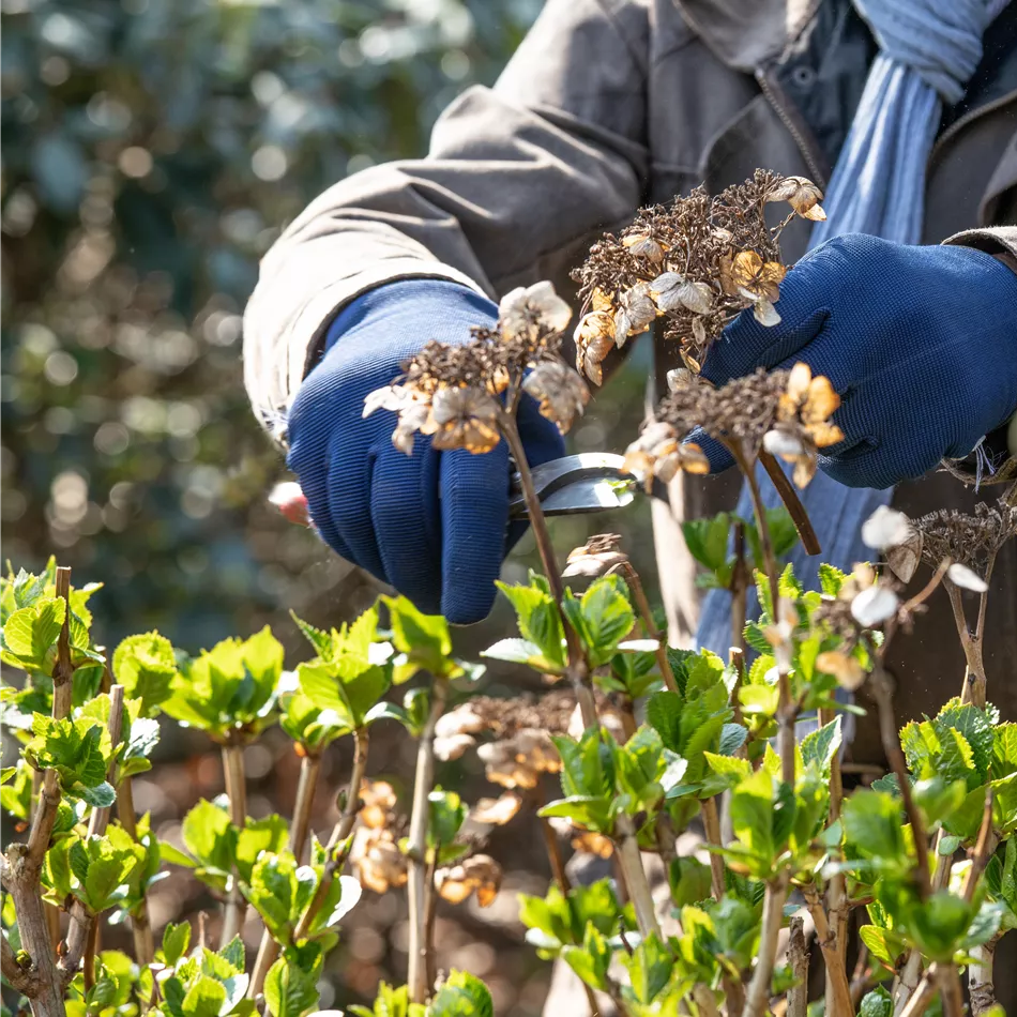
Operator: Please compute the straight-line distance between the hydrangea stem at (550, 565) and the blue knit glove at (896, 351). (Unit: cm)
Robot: 25.2cm
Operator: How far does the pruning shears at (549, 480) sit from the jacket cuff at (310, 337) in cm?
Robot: 30.0cm
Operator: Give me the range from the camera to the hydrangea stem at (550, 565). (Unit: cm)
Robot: 74.3cm
